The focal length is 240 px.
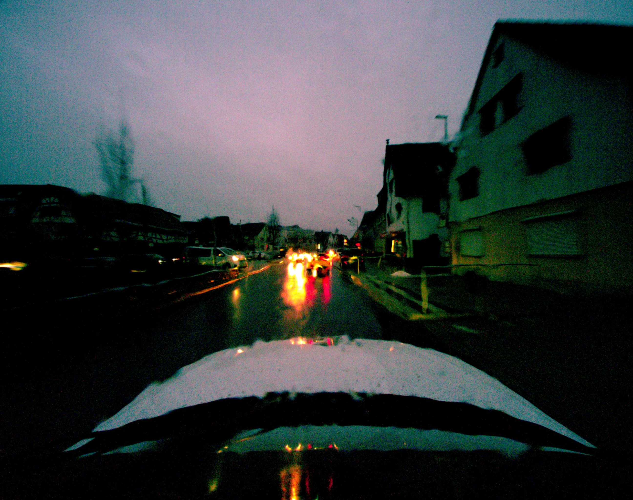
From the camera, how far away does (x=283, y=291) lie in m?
9.04

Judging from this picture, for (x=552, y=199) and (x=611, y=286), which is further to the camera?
(x=552, y=199)

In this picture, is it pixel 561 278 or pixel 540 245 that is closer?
pixel 561 278

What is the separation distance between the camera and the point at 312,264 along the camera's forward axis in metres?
16.4

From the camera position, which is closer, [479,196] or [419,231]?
[479,196]

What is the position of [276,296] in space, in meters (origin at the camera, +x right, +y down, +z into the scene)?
(-1.49, 1.58, 7.88)

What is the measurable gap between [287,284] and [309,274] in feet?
18.1

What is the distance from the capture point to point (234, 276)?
14923 mm

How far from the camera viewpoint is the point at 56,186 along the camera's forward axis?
30977 mm

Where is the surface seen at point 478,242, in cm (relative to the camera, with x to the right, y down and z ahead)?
(713, -28, 1073)

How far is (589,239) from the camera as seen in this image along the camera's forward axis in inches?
248

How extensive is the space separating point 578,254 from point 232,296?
407 inches

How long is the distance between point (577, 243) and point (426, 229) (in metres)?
11.5

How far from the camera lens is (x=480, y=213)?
1050cm

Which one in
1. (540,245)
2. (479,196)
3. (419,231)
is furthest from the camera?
(419,231)

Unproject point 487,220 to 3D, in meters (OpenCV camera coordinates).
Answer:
(7.13, -1.17, 10.12)

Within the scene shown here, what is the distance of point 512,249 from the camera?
8811 mm

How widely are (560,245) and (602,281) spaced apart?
1371 mm

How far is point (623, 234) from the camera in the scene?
556 centimetres

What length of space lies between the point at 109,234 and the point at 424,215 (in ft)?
134

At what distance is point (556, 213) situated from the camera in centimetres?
703

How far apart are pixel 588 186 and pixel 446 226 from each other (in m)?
6.30

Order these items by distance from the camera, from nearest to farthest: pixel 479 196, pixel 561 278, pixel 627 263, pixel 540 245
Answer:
pixel 627 263 < pixel 561 278 < pixel 540 245 < pixel 479 196
